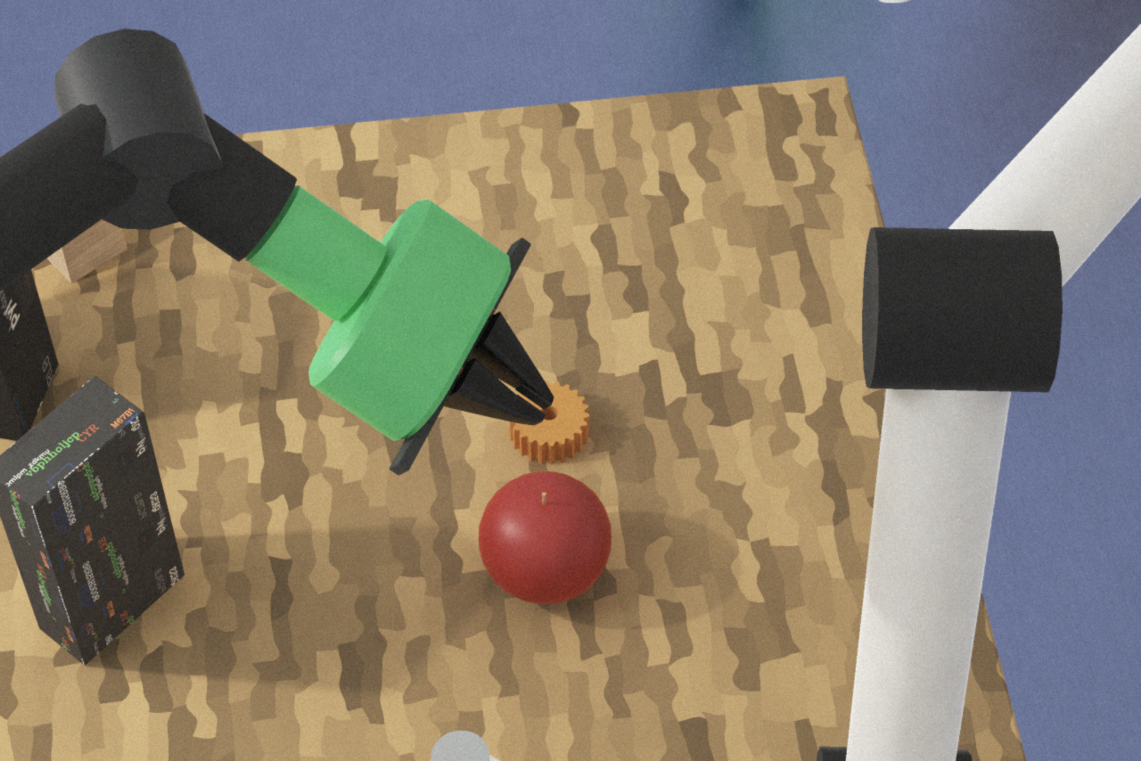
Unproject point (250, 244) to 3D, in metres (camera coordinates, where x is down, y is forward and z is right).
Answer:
(-0.060, 1.085, -0.142)

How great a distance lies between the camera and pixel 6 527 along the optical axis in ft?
4.616

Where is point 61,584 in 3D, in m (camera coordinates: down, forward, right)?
(0.118, 1.414, -0.295)

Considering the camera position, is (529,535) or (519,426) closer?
(529,535)

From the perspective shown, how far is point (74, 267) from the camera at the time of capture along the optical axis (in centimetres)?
165.6

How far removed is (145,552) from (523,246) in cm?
42.7

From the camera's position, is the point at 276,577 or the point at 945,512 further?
the point at 276,577

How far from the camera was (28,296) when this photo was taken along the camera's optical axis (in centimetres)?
154.6

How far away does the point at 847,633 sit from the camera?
58.94 inches

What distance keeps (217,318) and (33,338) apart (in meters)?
0.134

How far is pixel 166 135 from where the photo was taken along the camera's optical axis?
104.7 centimetres

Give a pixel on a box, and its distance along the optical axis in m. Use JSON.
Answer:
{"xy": [88, 519], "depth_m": 1.399}

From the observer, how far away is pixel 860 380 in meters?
1.613

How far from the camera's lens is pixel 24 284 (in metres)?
1.536

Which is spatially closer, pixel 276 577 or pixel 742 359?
pixel 276 577

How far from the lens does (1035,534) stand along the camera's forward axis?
2472 mm

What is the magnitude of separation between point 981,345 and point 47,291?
81.6cm

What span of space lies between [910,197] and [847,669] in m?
1.334
